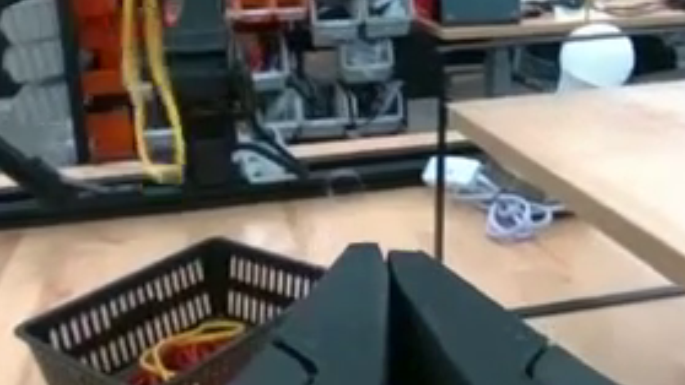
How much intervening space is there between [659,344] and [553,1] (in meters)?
2.34

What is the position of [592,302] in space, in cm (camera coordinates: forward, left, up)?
(53.5, -16.4, -7.2)

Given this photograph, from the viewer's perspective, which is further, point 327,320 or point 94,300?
point 94,300

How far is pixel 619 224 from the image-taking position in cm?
29.7

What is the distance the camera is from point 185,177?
0.76 m

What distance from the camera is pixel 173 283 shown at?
0.51m

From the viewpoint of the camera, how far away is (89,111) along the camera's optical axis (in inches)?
110.00

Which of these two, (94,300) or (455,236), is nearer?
(94,300)

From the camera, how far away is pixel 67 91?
9.016 ft

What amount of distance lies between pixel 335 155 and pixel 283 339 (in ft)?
2.49

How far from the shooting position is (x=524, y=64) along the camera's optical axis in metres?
2.86

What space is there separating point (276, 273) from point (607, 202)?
253 millimetres

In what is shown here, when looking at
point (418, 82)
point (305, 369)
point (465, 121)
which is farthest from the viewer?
point (418, 82)

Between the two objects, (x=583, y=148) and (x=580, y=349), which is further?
(x=580, y=349)

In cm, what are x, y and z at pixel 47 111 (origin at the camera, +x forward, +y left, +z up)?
(283.0, 108.0, 29.6)

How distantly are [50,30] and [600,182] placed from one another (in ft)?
8.89

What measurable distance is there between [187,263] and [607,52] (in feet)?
1.27

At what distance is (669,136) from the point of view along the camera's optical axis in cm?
37.9

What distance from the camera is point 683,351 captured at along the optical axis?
47.5 cm

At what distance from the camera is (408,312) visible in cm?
8.3

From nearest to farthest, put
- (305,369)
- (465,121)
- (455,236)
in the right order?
(305,369) → (465,121) → (455,236)

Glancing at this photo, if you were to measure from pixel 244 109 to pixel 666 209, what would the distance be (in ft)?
1.67

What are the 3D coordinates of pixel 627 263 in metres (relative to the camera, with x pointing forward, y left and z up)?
(0.590, -0.206, -0.051)
